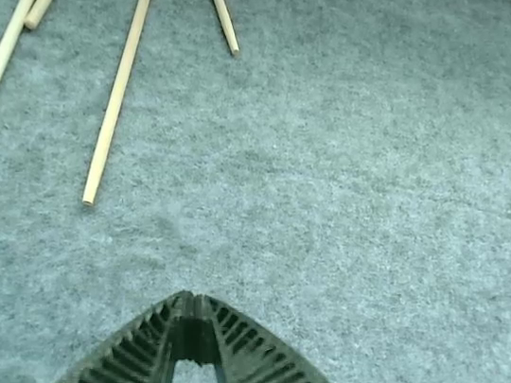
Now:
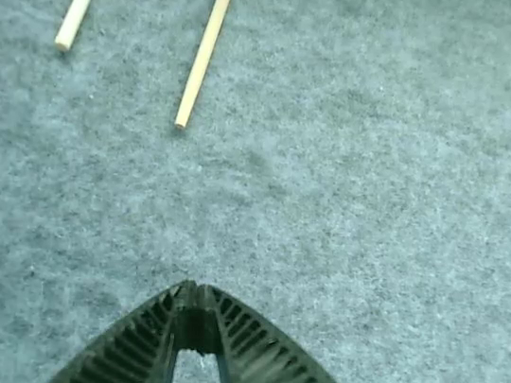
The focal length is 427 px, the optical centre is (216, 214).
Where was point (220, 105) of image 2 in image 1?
[125, 179]
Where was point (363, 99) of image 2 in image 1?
[260, 158]
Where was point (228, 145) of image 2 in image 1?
[137, 214]
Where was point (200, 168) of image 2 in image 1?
[110, 239]
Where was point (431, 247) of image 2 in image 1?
[339, 281]
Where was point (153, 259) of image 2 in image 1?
[70, 334]
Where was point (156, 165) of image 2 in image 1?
[67, 241]
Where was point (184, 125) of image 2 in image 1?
[91, 201]
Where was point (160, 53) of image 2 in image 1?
[64, 139]
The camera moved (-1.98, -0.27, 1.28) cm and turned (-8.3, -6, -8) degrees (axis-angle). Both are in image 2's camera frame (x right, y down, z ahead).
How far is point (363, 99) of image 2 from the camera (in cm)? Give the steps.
Same point in image 1: (260, 158)
Lens distortion: small
With the camera's turn undone = (260, 158) rotated by (8.3, 6, 8) degrees = (320, 102)
Disparity in x = 320 - 363 = -43 px
Pixels from centre = 320 - 216 = 104 px
Depth = (focal length × move right - pixels from centre × move ahead) / disparity = (427 × (-1.98) - 104 × 1.28) / (-43) = (-845.46 - 133.12) / (-43) = -978.58 / (-43) = 22.8 cm
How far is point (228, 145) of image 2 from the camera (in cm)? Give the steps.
Same point in image 1: (137, 214)
Lens distortion: small
With the camera's turn undone = (137, 214) rotated by (8.3, 6, 8) degrees = (187, 144)
Disparity in x = 187 - 228 = -41 px
Pixels from centre = 187 - 216 = -29 px
Depth = (focal length × move right - pixels from centre × move ahead) / disparity = (427 × (-1.98) - (-29) × 1.28) / (-41) = (-845.46 - (-37.12)) / (-41) = -808.34 / (-41) = 19.7 cm
